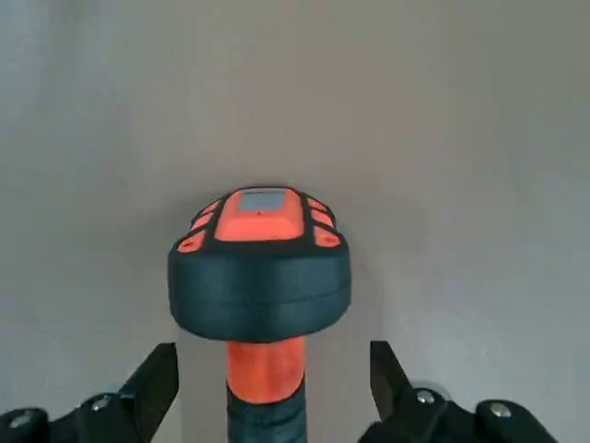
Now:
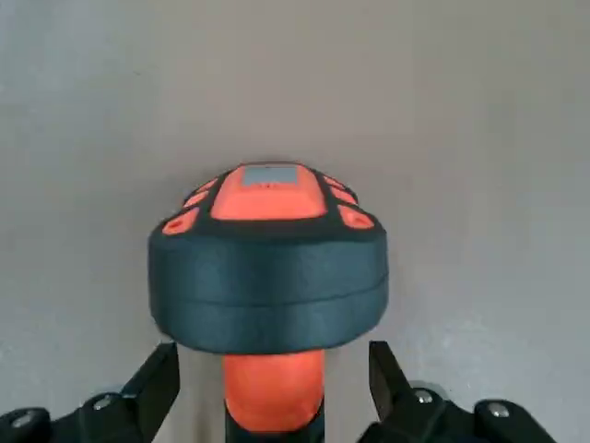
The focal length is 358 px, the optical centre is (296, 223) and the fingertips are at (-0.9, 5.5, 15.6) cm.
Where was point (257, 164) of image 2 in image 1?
[252, 188]
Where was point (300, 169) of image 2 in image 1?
[288, 194]
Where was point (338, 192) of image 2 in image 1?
[317, 214]
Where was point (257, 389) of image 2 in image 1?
[251, 372]
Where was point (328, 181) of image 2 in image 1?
[311, 203]
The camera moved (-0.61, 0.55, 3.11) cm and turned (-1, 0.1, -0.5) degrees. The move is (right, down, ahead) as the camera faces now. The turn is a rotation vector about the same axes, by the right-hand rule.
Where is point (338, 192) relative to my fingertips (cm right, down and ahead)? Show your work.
Same point in image 1: (317, 214)
Lens distortion: small
Without the rotation = (317, 214) rotated by (1, -0.1, 0.5) degrees = (316, 208)
Shift in x = 316 - 338 = -22 px
Pixels from centre = 316 - 296 = 20 px
Depth = (focal length * move right - pixels from centre * move ahead) / shift = (358 * (-0.61) - 20 * 3.11) / (-22) = (-218.38 - 62.2) / (-22) = -280.58 / (-22) = 12.8 cm
Right of the camera = (x - centre x) * depth / focal length = (338 - 296) * 12.8 / 358 = 1.5 cm
Down from the camera = (y - centre y) * depth / focal length = (192 - 223) * 12.8 / 358 = -1.1 cm
From the fingertips = (right, down, depth) - fingertips = (1.5, -1.1, 12.8) - (-0.9, 5.5, 15.6) = (2.4, -6.6, -2.8) cm
If I closed now, would that point be between the fingertips? no
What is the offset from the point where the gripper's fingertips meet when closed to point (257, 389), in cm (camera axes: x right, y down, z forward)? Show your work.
Same point in image 1: (251, 372)
Lens distortion: small
Without the rotation = (251, 372) rotated by (1, -0.1, 0.5) degrees = (249, 364)
Shift in y = 364 - 389 = -25 px
Pixels from centre = 364 - 223 = 141 px
Depth = (focal length * move down - pixels from centre * move ahead) / shift = (358 * 0.55 - 141 * 3.11) / (-25) = (196.9 - 438.51) / (-25) = -241.61 / (-25) = 9.7 cm
Right of the camera = (x - centre x) * depth / focal length = (257 - 296) * 9.7 / 358 = -1.1 cm
Down from the camera = (y - centre y) * depth / focal length = (389 - 223) * 9.7 / 358 = 4.5 cm
From the fingertips = (right, down, depth) - fingertips = (-1.1, 4.5, 9.7) - (-0.9, 5.5, 15.6) = (-0.2, -1.0, -5.9) cm
If I closed now, would that point be between the fingertips? no
